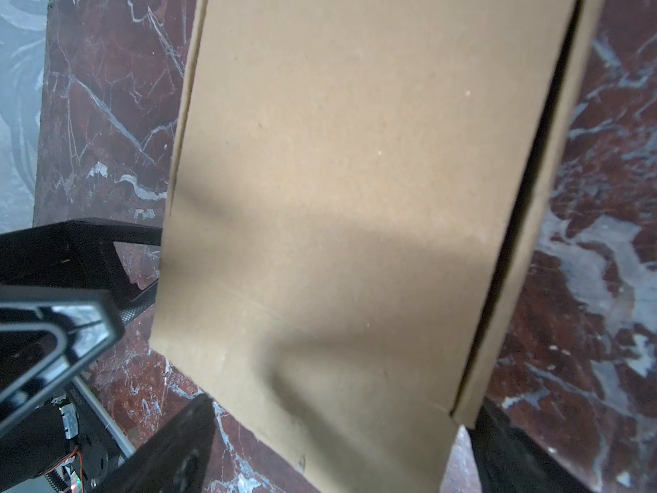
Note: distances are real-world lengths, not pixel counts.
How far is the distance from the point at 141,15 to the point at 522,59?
13.36 inches

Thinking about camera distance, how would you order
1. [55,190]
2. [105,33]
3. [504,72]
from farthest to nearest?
[55,190], [105,33], [504,72]

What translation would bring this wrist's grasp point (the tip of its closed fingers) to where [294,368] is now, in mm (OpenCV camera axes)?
(-13, -11, 4)

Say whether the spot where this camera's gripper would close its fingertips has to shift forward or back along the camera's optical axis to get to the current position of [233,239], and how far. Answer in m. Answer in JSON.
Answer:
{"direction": "forward", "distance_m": 0.024}

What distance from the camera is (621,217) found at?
0.306 feet

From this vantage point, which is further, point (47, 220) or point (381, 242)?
point (47, 220)

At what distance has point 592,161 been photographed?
0.320 feet

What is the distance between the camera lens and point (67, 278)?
161 mm

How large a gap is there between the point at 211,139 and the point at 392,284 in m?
0.102

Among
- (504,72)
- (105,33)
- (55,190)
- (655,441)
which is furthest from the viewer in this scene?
(55,190)

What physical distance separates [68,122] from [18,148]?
0.681 ft

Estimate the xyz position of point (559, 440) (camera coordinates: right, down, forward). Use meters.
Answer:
(0.088, 0.069, 0.102)

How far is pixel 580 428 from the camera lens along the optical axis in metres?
0.099

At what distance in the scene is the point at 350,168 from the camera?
0.087 metres

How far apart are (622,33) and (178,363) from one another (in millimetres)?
220

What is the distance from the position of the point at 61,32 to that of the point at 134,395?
43.9 cm

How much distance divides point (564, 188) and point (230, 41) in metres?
0.146

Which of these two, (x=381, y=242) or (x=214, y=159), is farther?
(x=214, y=159)

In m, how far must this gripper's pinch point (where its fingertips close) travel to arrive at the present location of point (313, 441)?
0.013

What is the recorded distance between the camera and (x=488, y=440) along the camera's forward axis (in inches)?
3.08

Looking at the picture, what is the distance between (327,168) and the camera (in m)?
0.092

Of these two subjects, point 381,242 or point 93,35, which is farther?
point 93,35

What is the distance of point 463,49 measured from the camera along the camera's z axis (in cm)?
7.1

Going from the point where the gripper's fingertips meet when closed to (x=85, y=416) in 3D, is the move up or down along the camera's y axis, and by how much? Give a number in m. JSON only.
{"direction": "down", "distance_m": 0.127}

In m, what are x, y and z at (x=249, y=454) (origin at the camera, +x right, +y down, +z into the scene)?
(-0.053, 0.132, 0.189)

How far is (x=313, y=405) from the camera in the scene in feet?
0.309

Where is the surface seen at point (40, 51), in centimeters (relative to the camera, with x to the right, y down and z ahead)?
(-46.4, -29.5, 46.3)
